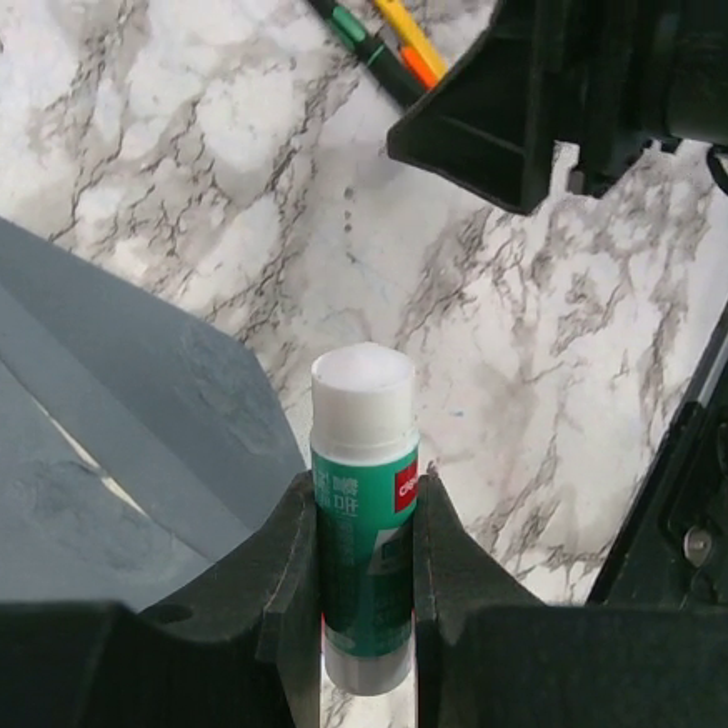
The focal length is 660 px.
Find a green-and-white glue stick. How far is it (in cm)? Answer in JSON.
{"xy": [362, 500], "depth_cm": 10.9}
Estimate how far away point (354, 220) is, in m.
0.351
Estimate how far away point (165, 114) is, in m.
0.302
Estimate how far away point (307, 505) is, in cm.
11.7
